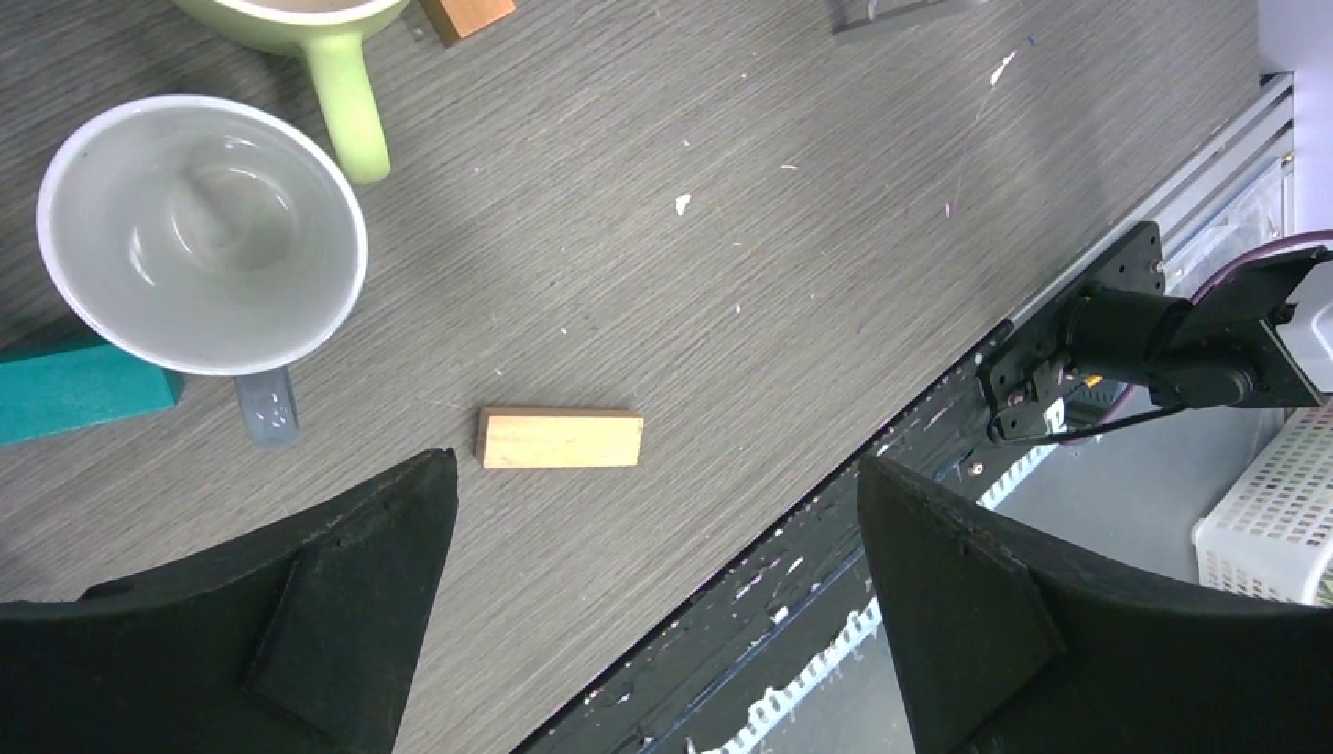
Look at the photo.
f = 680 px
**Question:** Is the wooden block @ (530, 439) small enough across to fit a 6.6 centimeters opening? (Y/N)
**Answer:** Y

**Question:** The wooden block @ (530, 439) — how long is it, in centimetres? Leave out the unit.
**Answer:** 7.6

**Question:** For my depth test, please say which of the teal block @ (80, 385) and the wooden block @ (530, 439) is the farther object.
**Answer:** wooden block

